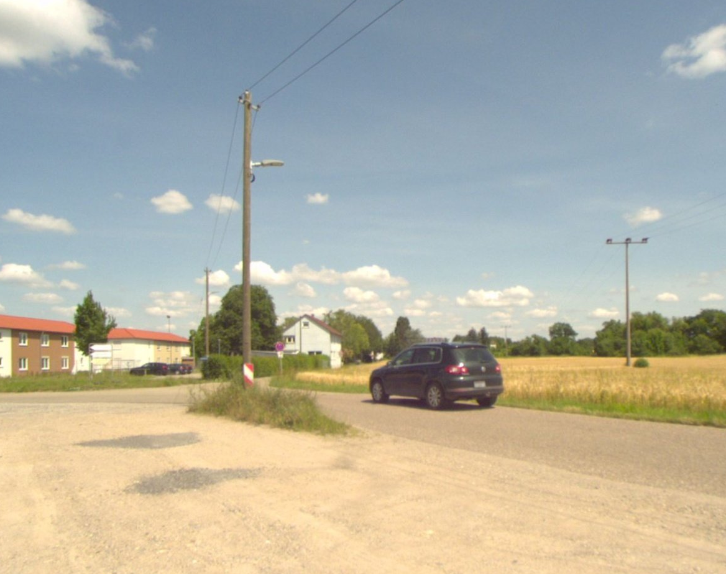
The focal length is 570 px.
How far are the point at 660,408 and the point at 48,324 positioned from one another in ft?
246

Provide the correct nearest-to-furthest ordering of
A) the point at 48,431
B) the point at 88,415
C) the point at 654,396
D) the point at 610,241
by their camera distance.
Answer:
1. the point at 654,396
2. the point at 48,431
3. the point at 88,415
4. the point at 610,241

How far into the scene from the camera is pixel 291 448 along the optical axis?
381 inches

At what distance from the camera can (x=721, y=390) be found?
506 inches

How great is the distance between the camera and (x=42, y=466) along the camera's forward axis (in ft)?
28.8

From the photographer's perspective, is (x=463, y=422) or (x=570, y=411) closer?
(x=463, y=422)

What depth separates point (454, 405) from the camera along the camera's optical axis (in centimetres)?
1269

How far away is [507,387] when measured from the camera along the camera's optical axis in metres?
12.3

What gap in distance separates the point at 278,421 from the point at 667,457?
7.71m

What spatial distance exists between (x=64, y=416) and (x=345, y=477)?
13.0 meters

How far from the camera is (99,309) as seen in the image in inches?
1561

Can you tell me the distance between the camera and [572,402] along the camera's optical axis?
48.0 feet

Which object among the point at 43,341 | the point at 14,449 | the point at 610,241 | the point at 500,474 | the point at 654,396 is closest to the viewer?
the point at 500,474

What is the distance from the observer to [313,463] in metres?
8.36

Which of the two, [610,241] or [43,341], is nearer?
[610,241]

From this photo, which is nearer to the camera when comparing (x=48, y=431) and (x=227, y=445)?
(x=227, y=445)

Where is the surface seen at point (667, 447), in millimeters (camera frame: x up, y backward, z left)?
(-2458, -8205, -4704)

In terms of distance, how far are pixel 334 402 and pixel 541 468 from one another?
1044cm

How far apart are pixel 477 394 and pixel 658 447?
4372 mm

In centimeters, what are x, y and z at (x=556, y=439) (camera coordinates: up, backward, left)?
(-259, -924, -334)

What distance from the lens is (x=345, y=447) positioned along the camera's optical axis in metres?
9.67

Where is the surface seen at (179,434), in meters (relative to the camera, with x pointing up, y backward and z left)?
(-3.15, -11.94, 3.84)

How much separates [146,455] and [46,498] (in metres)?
2.74
